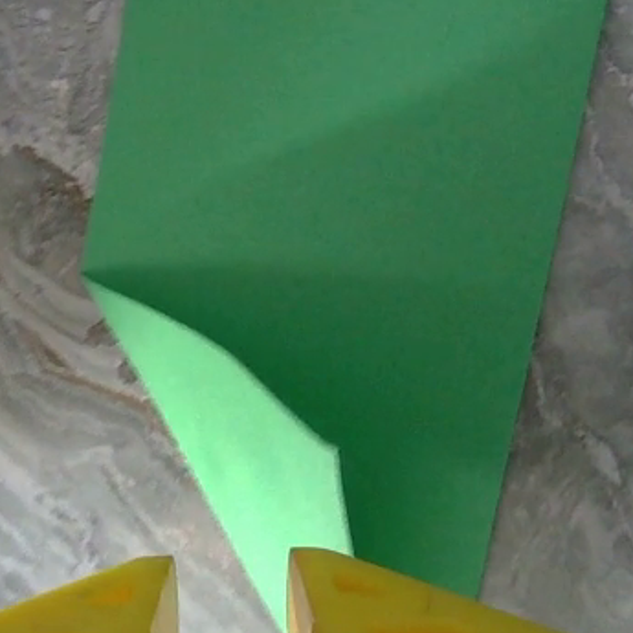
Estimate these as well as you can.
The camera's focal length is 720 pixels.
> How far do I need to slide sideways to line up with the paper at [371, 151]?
right: 0.027 metres
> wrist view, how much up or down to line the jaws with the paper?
up: 0.042 metres
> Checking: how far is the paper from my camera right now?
0.136 metres
